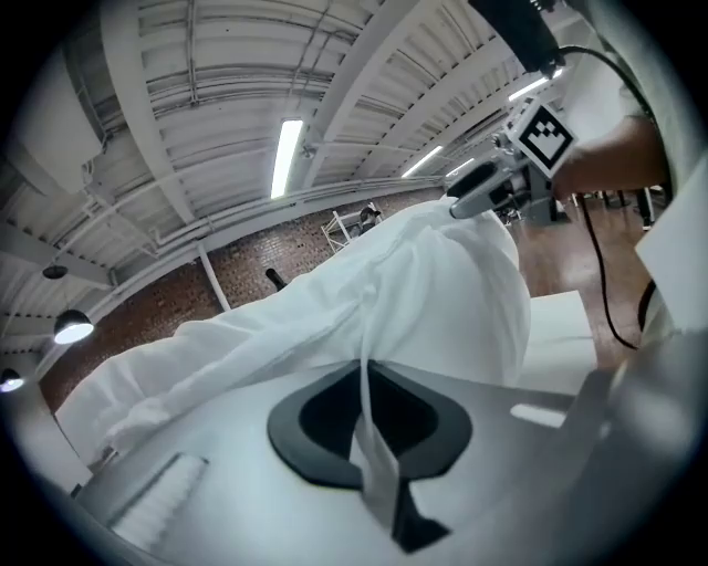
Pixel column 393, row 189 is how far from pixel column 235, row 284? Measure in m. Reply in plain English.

4.6 m

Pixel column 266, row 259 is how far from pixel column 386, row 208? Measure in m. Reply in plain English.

3.3 m

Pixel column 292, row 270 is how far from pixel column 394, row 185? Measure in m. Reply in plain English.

3.8 m

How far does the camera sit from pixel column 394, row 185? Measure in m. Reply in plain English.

The camera is 4.5 m from pixel column 394, row 185.

